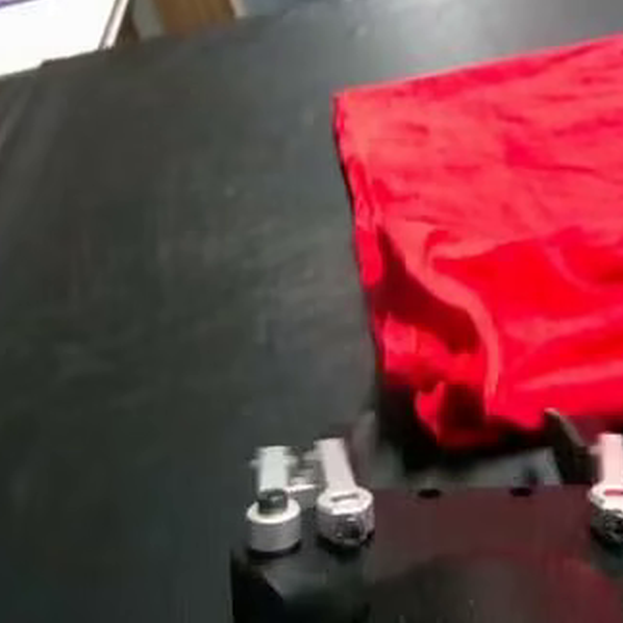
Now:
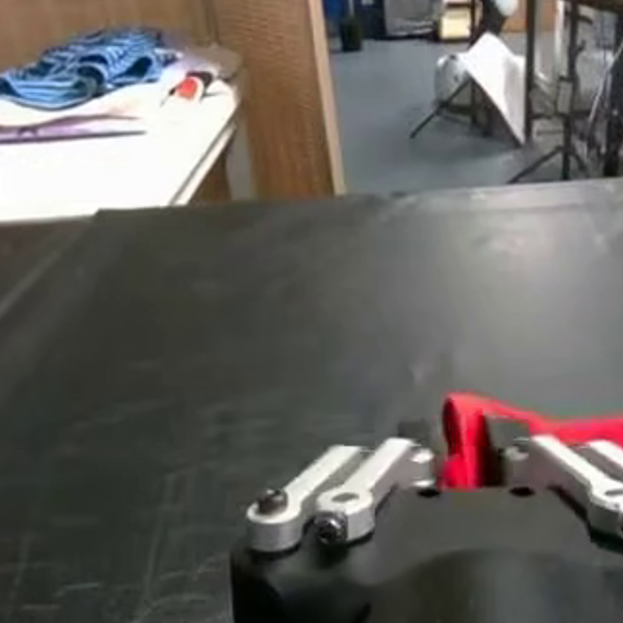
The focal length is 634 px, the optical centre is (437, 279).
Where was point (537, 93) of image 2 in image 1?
out of view
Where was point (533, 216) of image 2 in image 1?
[390, 10]
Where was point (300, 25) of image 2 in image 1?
out of view
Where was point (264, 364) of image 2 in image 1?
[203, 135]
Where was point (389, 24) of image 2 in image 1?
out of view
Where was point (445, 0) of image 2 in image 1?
out of view
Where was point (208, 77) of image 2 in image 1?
out of view
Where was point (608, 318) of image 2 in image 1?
[436, 70]
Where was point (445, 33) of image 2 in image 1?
out of view
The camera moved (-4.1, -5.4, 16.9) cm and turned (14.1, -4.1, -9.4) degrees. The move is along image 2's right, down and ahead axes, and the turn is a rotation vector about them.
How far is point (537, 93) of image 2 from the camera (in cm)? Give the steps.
Same point in image 1: out of view, so can't triangulate
Depth by eye ≈ 321.6 cm
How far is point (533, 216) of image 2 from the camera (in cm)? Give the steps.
Same point in image 1: (390, 10)
Lens distortion: small
Corrected for the turn = (390, 10) rotated by (-14.1, 4.1, 9.4) degrees = (466, 179)
Disparity in x = 466 − 533 = -67 px
Pixels from centre = 466 − 437 = 29 px
Depth = (focal length × move right − pixels from centre × move ahead) ÷ disparity = (634 × (-4.1) − 29 × 16.9) ÷ (-67) = (-2599.4 − 490.1) ÷ (-67) = -3089.5 ÷ (-67) = 46.1 cm
